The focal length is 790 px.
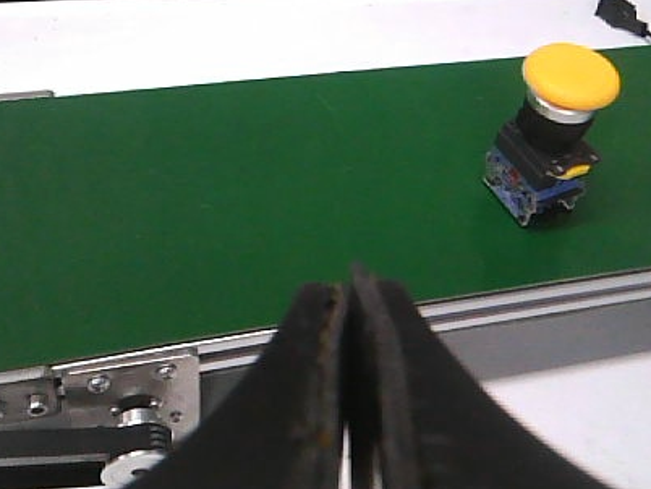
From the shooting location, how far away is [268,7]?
21.99 inches

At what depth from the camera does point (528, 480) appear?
7.0 cm

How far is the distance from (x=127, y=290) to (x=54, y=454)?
0.206ft

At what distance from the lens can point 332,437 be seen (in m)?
0.083

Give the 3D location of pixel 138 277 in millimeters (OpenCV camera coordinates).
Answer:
(-74, 13, 323)

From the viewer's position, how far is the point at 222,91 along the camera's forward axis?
396 mm

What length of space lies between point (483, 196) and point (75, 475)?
203 millimetres

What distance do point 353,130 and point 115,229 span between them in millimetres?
123

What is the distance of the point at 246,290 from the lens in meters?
0.322

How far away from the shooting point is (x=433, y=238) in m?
0.345

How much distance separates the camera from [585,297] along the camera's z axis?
345 mm

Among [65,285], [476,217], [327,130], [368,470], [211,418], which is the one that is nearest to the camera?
[211,418]

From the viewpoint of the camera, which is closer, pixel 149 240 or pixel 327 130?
pixel 149 240

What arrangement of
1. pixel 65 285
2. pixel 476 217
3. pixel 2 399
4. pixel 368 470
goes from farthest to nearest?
pixel 476 217 > pixel 65 285 > pixel 2 399 > pixel 368 470

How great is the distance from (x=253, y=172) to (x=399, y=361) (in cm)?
27.6

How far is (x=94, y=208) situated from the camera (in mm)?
344

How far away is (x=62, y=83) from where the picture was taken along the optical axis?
49.0 cm

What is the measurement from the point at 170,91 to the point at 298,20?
7.38 inches

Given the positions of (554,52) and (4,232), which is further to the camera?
(4,232)

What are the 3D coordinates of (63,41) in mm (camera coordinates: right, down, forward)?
(-171, -133, 515)

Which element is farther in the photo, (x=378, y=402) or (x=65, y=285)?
(x=65, y=285)

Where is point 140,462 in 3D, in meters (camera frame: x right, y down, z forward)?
(-0.068, 0.079, 0.307)

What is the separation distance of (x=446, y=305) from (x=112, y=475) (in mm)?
142
